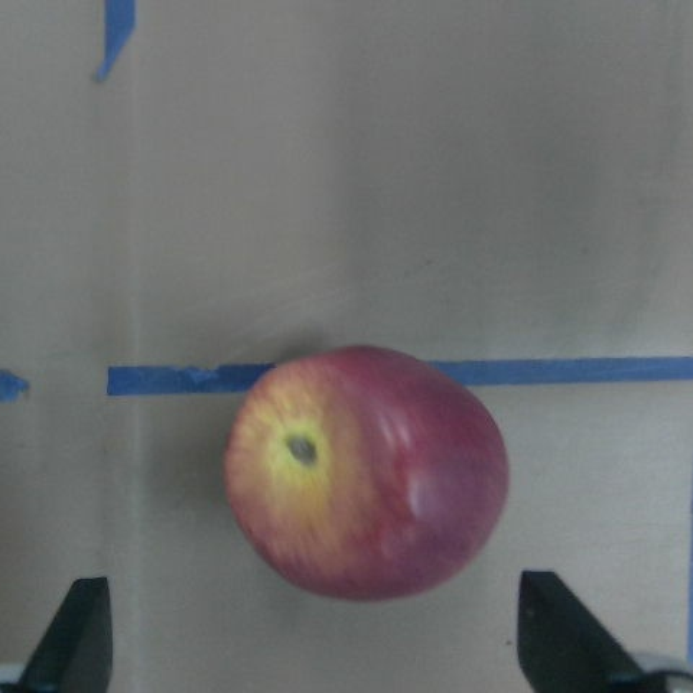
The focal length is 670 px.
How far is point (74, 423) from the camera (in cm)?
22.7
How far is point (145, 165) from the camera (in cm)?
22.7
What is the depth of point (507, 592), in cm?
26.6
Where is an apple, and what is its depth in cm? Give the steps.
Position in the image: (367, 461)
Opposite edges: (306, 588), (419, 362)
Size in the image = √((419 − 306)² + (588 − 362)²) = 253 px
True size ≈ 7.6 cm
Distance = focal length × true size ÷ size in the image = 670 × 7.6 ÷ 253 = 20.1 cm
